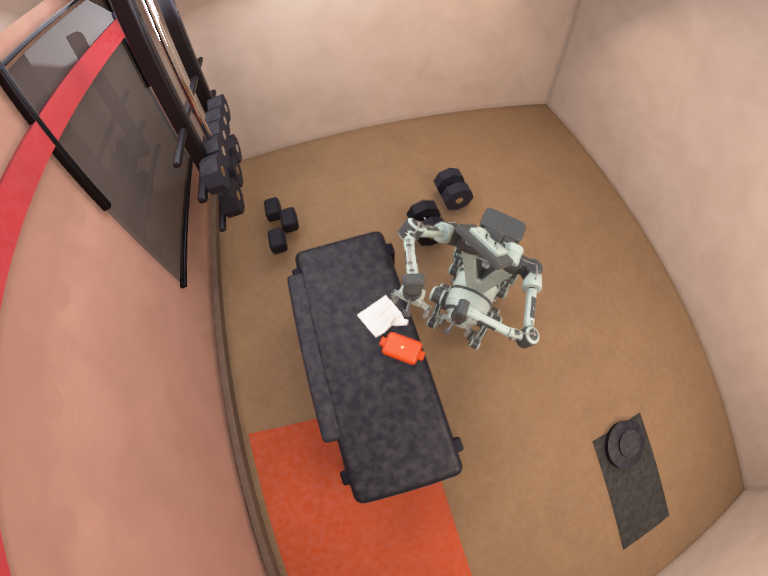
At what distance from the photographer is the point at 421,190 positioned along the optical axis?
115.80 inches

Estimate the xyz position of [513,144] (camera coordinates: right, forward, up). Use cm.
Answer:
(132.9, 320.7, 147.2)

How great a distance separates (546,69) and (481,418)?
143.20 inches

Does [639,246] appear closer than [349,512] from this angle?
No

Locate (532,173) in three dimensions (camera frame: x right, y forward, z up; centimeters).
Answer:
(142.8, 302.8, 110.1)

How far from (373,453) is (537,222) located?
2280 millimetres

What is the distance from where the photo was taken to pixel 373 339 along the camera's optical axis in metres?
1.86

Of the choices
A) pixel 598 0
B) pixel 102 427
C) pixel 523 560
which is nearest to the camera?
pixel 102 427

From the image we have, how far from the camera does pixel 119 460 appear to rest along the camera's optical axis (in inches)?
37.61

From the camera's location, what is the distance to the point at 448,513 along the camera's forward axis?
1855mm

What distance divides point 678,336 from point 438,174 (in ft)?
8.42

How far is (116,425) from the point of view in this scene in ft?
3.35

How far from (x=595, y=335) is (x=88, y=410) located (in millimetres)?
3056

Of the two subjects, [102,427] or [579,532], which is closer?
[102,427]

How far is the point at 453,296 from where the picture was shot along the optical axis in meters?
1.94

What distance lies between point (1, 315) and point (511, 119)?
427.5 centimetres

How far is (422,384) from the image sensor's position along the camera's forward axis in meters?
1.74

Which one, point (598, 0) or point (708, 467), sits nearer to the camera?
point (708, 467)

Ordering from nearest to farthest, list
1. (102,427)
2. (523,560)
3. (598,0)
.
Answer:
(102,427), (523,560), (598,0)

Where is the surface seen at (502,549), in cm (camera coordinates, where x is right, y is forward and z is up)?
(76.6, 172.3, -169.1)

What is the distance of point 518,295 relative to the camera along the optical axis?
2491 millimetres

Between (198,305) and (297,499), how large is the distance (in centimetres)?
146.9

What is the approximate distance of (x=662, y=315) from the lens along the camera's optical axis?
92.92 inches
